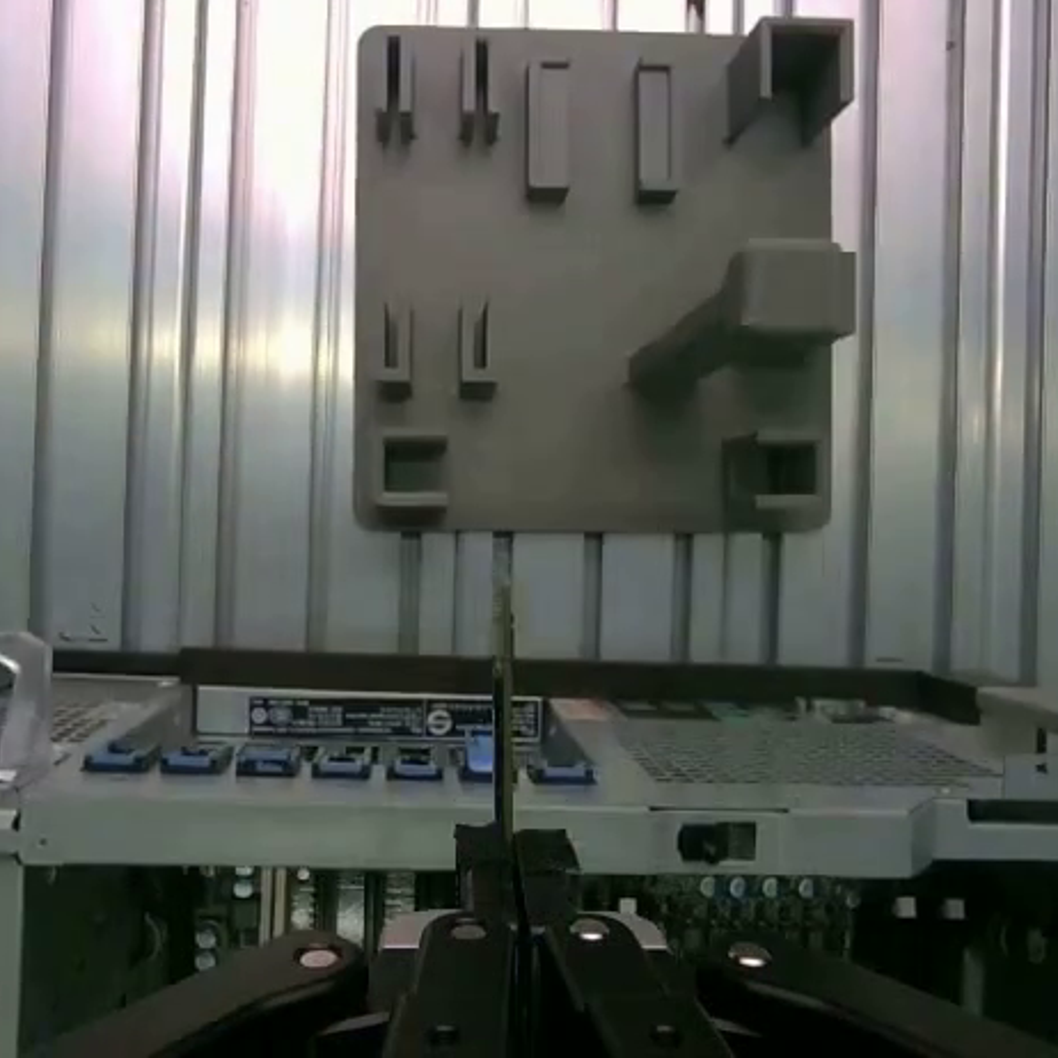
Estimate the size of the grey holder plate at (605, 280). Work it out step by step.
Real size ~ 21.6 cm
Edge pixels: (604, 33), (604, 530)
Size in pixels = 530 - 33 = 497 px
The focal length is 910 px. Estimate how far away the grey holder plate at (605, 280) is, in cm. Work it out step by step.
Distance from the camera = focal length * real size / size in pixels = 910 * 21.6 / 497 = 39.5 cm
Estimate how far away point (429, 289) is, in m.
0.39
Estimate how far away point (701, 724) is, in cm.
33.2
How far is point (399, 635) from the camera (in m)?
0.39
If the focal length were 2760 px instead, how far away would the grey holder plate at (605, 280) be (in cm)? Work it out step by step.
Distance from the camera = focal length * real size / size in pixels = 2760 * 21.6 / 497 = 120.0 cm
